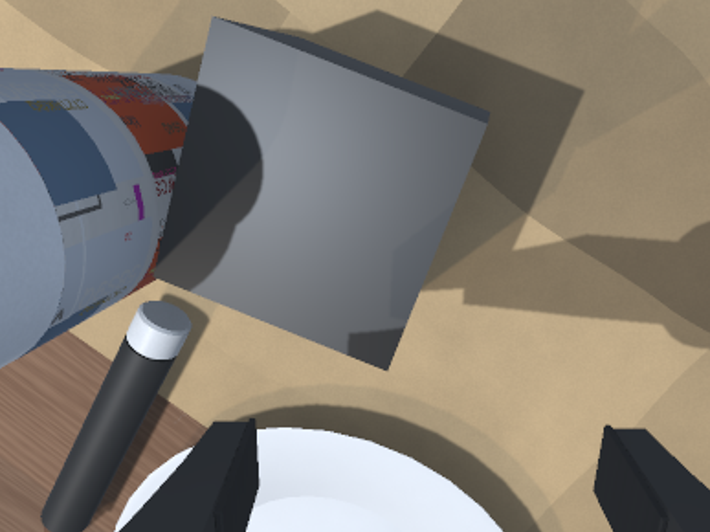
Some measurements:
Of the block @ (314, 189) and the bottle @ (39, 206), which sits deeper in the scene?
the block
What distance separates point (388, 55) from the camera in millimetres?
around 179mm
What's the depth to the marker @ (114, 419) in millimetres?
around 214mm
